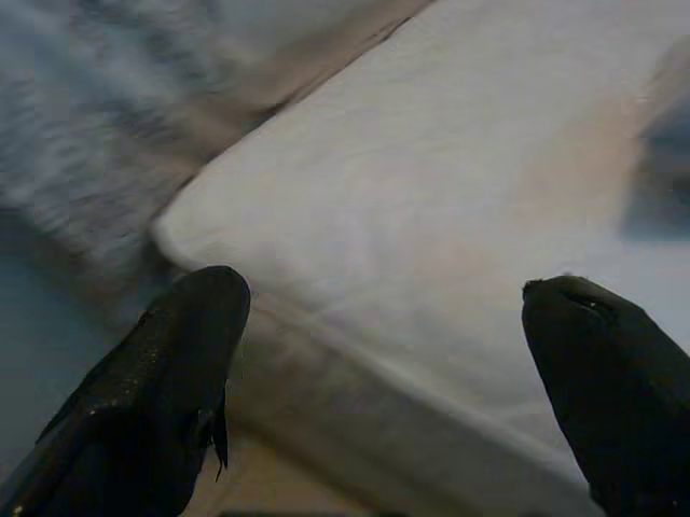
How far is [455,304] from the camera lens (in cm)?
34.7

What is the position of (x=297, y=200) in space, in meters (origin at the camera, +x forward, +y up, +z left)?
(0.472, 0.063, 0.055)

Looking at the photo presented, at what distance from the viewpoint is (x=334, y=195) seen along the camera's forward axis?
462mm

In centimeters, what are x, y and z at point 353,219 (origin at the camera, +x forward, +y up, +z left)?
(43.0, 4.0, -0.5)

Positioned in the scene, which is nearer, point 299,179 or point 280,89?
point 299,179

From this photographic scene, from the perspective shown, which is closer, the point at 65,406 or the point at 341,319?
the point at 65,406

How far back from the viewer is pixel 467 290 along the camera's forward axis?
0.350 m

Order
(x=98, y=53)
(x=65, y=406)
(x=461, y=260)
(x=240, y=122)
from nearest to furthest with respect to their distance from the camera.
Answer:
1. (x=65, y=406)
2. (x=461, y=260)
3. (x=98, y=53)
4. (x=240, y=122)

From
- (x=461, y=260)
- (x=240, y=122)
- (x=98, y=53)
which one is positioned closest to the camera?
(x=461, y=260)

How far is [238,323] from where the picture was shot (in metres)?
0.094

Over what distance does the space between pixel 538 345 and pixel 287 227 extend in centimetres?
36.9

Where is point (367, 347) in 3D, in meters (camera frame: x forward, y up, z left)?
(0.362, -0.072, -0.015)

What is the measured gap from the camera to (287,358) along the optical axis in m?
0.419

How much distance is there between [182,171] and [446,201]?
13.68 inches

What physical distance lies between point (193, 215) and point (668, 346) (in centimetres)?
48.4

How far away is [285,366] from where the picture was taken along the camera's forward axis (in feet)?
1.417

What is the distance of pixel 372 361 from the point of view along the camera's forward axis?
14.14 inches

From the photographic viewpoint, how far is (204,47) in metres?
0.579

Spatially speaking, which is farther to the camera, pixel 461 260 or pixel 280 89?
pixel 280 89

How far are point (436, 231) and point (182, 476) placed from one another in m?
0.348

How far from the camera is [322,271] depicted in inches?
15.72

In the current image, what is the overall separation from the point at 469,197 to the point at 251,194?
24.0 cm

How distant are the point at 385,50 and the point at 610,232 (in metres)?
0.554
